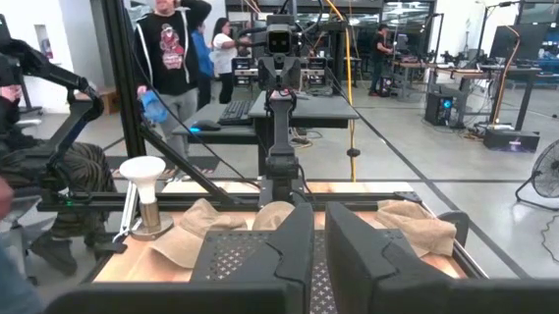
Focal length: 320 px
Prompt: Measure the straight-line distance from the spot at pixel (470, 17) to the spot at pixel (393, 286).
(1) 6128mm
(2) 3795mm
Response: (1)

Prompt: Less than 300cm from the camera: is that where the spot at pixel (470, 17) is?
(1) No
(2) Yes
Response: (1)

